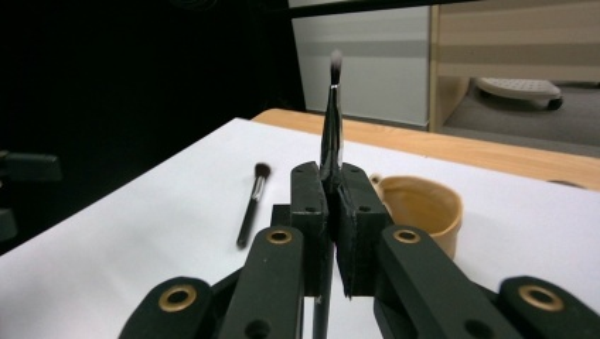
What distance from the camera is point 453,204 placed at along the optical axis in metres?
0.234

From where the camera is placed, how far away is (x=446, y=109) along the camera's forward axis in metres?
1.602

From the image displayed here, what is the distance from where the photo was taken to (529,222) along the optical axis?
0.293 m

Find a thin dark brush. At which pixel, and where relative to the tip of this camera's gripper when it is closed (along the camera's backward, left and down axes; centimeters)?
[333, 116], offset (1.9, -0.2, -2.3)

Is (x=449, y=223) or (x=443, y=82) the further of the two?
(x=443, y=82)

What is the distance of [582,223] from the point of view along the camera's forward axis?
280 millimetres

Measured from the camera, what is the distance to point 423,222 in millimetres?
272

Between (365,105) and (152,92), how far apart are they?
1.031m

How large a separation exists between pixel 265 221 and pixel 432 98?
1313 millimetres

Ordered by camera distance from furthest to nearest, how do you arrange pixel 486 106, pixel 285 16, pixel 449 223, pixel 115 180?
pixel 486 106 → pixel 285 16 → pixel 115 180 → pixel 449 223

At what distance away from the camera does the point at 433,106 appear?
144.9 centimetres

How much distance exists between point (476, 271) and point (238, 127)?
47.8 cm

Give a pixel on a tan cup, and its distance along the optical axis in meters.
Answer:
[426,205], 0.264 meters

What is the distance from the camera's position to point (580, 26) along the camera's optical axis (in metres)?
1.032

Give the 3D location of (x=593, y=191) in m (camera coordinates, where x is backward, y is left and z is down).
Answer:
(-0.308, -0.297, 0.022)

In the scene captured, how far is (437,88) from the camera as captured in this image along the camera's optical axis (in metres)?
1.423

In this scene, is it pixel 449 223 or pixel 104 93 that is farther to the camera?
pixel 104 93

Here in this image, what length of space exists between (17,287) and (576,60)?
1591 mm

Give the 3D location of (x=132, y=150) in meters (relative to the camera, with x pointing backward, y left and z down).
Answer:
(-1.251, 0.681, -0.077)
